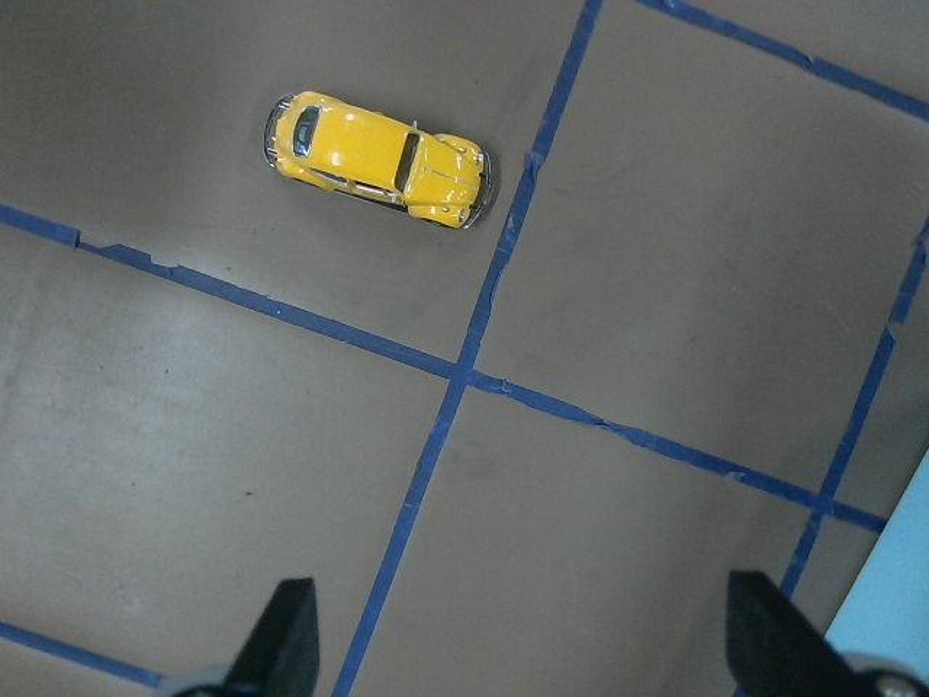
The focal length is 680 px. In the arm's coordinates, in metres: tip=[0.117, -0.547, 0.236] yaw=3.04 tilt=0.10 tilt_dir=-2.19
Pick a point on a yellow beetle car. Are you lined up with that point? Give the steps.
Yellow beetle car: at (327, 144)
Where the gripper would land: (469, 434)
Error right in the picture ≈ -0.073 m
Error up in the picture ≈ 0.160 m
Picture right, in the arm's axes = (cos(yaw), sin(yaw)) = (cos(3.04), sin(3.04)) = (-0.995, 0.101)
Picture up, in the arm's axes = (-sin(yaw), cos(yaw)) = (-0.101, -0.995)
Move = error right × picture right + error up × picture up = -0.073 × (-0.995, 0.101) + 0.160 × (-0.101, -0.995) = (0.056, -0.167) m
New position = tip + move = (0.117, -0.547) + (0.056, -0.167) = (0.173, -0.714) m
Distance to move = √(0.056² + (-0.167)²) = 0.176 m
Lined up (within 0.02 m)? 0.176 ≥ 0.02, so no
